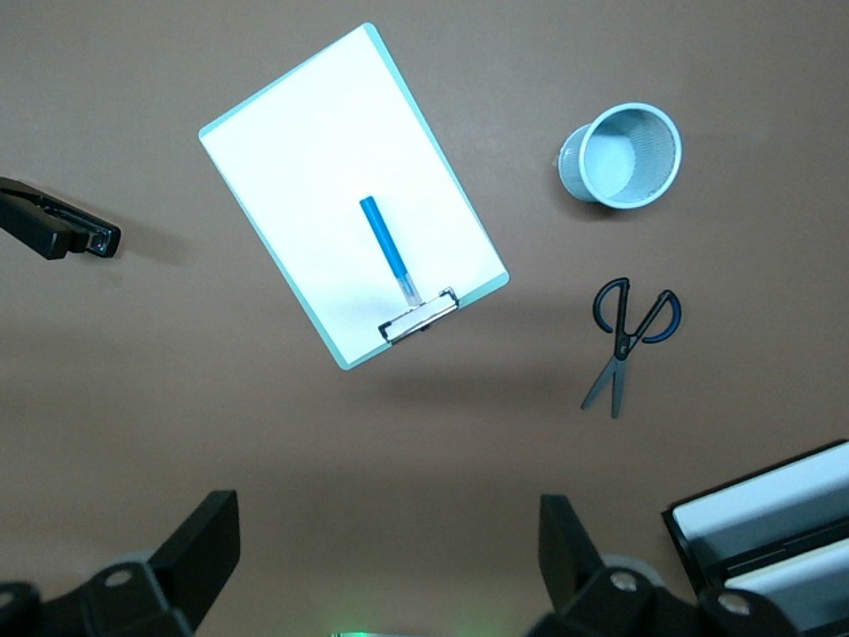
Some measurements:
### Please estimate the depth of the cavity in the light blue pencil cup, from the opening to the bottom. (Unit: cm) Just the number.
9.3

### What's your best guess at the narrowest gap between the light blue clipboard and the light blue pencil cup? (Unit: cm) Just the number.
9.2

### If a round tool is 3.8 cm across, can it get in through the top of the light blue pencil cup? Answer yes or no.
yes

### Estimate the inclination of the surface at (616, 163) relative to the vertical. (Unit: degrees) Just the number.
88

